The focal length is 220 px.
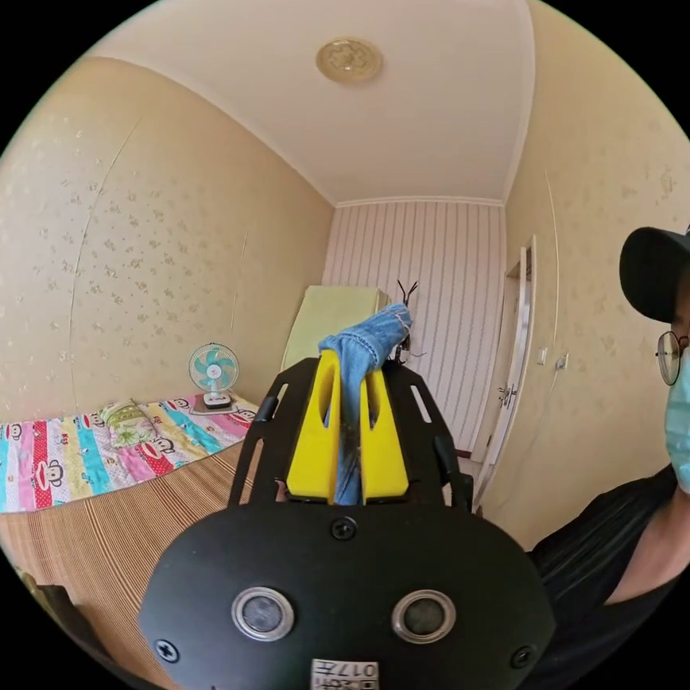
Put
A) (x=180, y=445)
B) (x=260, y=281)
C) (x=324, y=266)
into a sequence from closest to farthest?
(x=180, y=445) < (x=260, y=281) < (x=324, y=266)

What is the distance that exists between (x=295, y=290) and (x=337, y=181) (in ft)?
4.791

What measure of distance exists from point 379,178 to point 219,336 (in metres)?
2.408

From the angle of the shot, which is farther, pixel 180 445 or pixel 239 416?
pixel 239 416

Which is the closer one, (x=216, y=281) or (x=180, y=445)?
(x=180, y=445)

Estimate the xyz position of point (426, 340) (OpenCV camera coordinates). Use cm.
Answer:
(87.0, -5.1, 230.2)

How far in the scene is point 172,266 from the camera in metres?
1.308

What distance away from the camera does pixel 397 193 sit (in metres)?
2.455

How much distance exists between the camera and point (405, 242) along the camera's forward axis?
2.445 meters

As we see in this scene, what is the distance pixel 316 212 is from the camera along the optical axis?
258.4 centimetres

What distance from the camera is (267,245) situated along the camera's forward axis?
80.69 inches

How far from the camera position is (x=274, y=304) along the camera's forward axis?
226.0 cm

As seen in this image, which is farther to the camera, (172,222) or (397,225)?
(397,225)

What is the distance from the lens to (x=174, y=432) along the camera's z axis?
3.432ft

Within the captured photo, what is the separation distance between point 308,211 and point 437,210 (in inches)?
61.37

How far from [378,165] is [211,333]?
7.741ft

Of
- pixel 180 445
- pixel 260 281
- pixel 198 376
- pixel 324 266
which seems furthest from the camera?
pixel 324 266

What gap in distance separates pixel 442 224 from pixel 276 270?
195.7 centimetres

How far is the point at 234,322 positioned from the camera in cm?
187.7

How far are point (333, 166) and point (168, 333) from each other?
2.331 meters

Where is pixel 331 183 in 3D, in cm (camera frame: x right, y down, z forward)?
(-18.4, -201.4, 239.5)

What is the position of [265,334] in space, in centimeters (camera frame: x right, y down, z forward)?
(-80.8, -11.2, 221.9)

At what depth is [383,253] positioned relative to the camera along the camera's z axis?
8.356 ft
